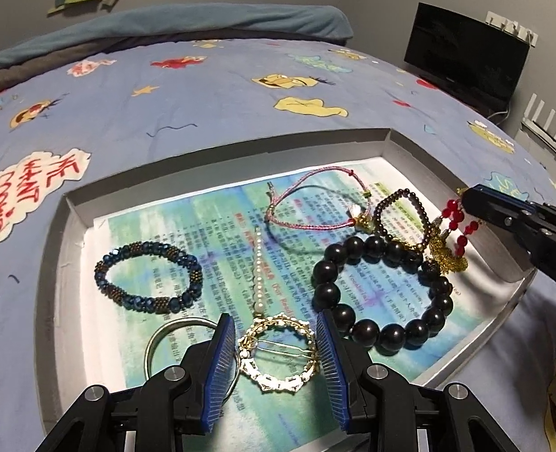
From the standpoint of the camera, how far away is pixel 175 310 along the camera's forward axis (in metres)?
0.133

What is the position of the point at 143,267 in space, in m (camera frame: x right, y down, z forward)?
(-0.081, 0.024, 0.152)

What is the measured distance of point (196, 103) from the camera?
335 millimetres

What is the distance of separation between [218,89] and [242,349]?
38.4cm

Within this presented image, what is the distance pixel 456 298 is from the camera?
153 mm

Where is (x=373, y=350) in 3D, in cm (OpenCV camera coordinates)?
(5.0, 6.4, 12.7)

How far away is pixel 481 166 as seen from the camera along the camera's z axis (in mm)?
321

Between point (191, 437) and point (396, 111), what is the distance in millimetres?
494

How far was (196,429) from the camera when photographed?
2.33 inches

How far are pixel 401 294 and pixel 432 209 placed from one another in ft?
0.342

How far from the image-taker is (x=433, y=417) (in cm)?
5.6

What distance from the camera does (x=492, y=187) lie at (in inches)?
11.12

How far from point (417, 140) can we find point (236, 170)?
261mm

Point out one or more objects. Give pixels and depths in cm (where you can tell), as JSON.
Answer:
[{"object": "gold ring-shaped hair clip", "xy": [277, 356]}, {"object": "blue beaded bracelet", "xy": [149, 277]}, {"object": "shallow grey tray", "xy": [70, 234], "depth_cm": 14.8}, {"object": "pearl strand", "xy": [259, 270]}, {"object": "large black bead bracelet", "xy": [384, 288]}, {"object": "small dark bead bracelet", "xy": [402, 216]}]

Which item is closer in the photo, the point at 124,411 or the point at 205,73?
the point at 124,411

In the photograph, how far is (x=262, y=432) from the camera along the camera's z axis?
95mm

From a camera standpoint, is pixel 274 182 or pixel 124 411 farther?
pixel 274 182

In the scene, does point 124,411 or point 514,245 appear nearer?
point 124,411
